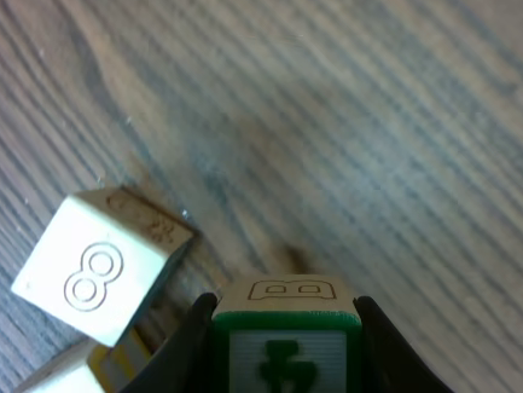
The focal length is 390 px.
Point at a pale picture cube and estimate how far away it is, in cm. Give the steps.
Location: (111, 242)
Opposite edges: (65, 321), (139, 199)
Size in pixels = √((139 − 65)² + (321 − 199)²) = 143 px
True size ≈ 3.9 cm
Distance = focal length × true size / size in pixels = 390 × 3.9 / 143 = 10.6 cm
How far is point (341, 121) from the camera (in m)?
0.134
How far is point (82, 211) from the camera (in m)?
0.099
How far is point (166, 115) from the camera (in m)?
0.130
